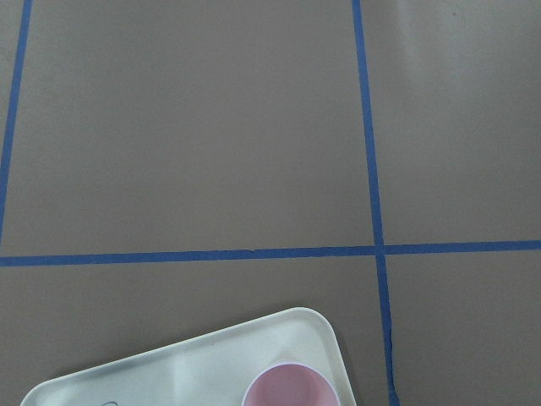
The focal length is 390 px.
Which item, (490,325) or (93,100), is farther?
(93,100)

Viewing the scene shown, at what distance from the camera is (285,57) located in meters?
0.461

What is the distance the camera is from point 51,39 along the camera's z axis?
0.463m

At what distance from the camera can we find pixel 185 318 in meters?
0.393

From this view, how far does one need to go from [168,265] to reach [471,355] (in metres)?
0.316

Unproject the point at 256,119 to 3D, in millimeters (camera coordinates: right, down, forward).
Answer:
(-16, -96, 443)

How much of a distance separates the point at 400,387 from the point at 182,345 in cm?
21.6

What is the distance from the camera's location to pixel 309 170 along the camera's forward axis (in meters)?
0.429

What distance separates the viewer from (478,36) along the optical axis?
46.9 centimetres

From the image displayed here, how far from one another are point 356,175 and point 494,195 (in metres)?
0.150

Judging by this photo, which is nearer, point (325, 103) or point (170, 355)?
point (170, 355)

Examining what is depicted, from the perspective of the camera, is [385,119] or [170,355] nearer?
[170,355]

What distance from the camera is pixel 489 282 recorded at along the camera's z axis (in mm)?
404

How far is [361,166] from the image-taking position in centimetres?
43.1

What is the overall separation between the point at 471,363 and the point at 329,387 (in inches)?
6.57

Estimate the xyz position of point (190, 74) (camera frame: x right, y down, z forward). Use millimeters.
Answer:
(-93, -151, 454)

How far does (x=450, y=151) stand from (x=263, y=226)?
0.735ft

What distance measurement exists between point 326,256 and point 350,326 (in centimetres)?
7.2

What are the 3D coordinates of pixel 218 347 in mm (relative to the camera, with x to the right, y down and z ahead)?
(-51, 139, 385)

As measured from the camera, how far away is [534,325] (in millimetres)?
395

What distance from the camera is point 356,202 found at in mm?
422
